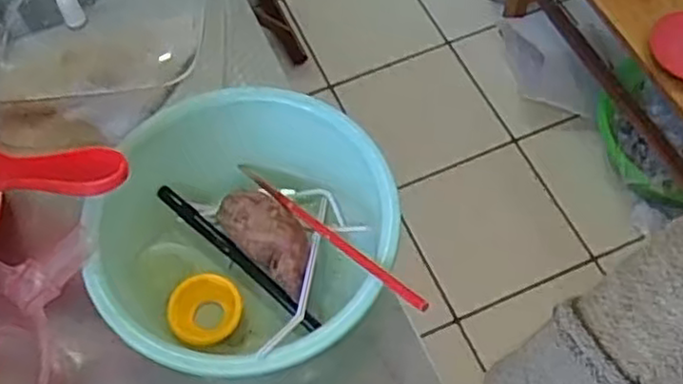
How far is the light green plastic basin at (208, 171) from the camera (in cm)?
53.8
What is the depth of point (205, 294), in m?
0.53
